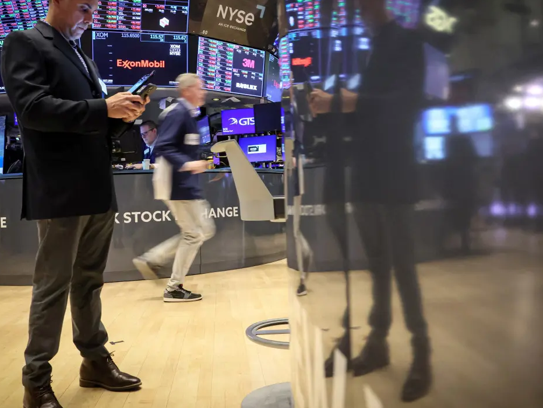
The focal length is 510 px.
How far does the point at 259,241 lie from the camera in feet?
17.7

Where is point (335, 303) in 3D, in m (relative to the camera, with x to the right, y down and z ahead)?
(0.10, 0.16, 0.84)

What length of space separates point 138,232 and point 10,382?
2.51 metres

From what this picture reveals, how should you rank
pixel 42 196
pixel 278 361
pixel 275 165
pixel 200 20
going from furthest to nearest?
pixel 275 165 → pixel 200 20 → pixel 278 361 → pixel 42 196

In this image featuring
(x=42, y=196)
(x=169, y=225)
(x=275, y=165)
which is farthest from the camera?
(x=275, y=165)

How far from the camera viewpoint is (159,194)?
3525 millimetres

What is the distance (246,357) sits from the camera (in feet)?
7.77

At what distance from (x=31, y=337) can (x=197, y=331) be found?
49.7 inches

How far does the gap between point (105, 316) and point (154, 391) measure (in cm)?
142

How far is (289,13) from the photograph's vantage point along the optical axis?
1.00 metres

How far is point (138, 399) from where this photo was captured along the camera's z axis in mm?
1891

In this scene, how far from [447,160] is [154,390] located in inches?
67.7

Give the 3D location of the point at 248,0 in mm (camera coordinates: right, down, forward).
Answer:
(-285, -2509, 6286)

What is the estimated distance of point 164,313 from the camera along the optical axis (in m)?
3.35

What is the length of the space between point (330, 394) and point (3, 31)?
6.28m

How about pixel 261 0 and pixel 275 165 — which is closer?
pixel 261 0

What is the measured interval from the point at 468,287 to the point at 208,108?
7.76 meters

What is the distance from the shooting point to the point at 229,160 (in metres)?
2.47

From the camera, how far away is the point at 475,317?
54 cm

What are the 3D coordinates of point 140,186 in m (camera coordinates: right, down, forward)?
(-1.19, -0.16, 4.60)

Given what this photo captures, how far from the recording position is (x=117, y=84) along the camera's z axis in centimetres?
592

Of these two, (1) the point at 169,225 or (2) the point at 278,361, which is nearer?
(2) the point at 278,361

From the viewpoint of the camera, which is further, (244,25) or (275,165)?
(275,165)
